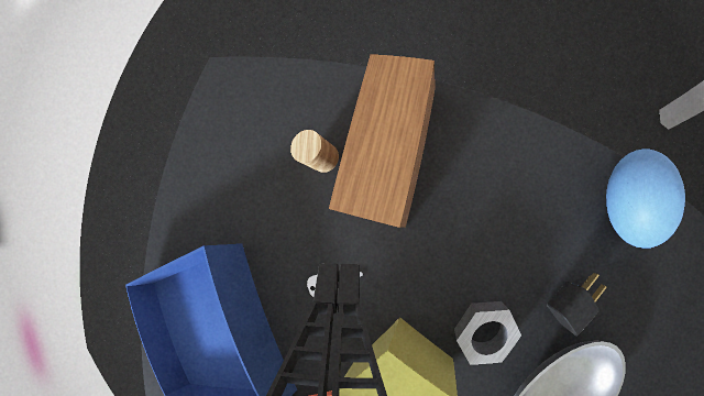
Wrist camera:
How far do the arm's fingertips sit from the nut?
12.3 cm
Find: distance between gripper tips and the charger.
14.7 cm
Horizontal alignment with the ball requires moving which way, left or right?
right
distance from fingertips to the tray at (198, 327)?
21.8 cm
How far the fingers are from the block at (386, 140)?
7.7 cm
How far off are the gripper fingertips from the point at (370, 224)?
6.8 cm
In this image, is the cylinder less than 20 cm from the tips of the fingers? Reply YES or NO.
YES
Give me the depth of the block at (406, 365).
11.4 cm
